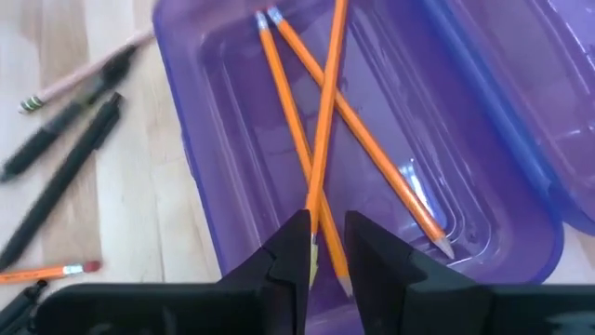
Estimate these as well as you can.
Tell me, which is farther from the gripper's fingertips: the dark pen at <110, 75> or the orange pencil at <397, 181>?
dark pen

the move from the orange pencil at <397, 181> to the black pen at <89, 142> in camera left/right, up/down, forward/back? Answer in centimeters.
20.0 left, then 2.5 up, then 5.0 forward

